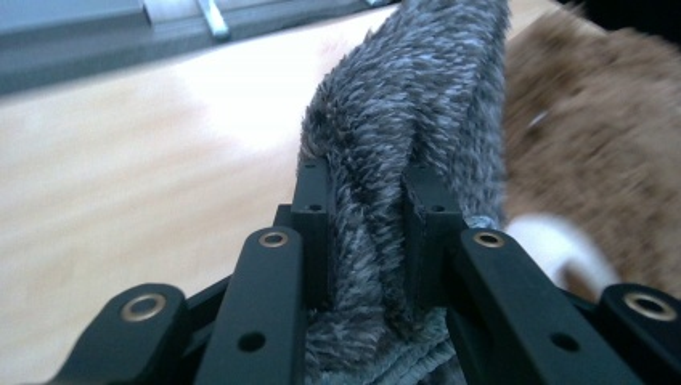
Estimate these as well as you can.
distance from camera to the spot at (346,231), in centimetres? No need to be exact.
10 cm

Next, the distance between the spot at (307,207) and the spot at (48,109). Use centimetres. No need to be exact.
36 cm

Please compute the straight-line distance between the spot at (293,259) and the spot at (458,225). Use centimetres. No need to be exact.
4 cm

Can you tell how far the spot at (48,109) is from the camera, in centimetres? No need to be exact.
32 cm

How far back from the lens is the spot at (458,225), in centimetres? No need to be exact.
8 cm

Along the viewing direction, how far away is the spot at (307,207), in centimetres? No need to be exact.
8 cm

